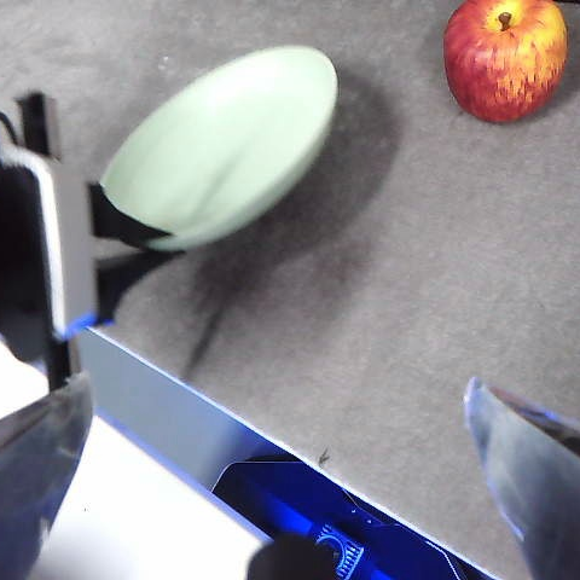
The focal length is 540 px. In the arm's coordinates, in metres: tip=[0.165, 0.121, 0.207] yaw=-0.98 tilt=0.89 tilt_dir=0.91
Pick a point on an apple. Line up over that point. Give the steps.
Apple: pixel (504, 45)
Where the gripper would land: (409, 488)
Offset right in the image ≈ 0.085 m
Offset up in the image ≈ 0.224 m
Image right, in the arm's axes = (cos(yaw), sin(yaw)) = (cos(-0.98), sin(-0.98)) = (0.557, -0.830)
Image up, in the arm's axes = (-sin(yaw), cos(yaw)) = (0.830, 0.557)
Move = offset right × image right + offset up × image up = 0.085 × (0.557, -0.830) + 0.224 × (0.830, 0.557) = (0.233, 0.054) m
Target = tip + move = (0.165, 0.121) + (0.233, 0.054) = (0.398, 0.175) m
Distance to move = √(0.233² + 0.054²) = 0.239 m
Lined up already (within 0.02 m)? 0.239 ≥ 0.02, so no
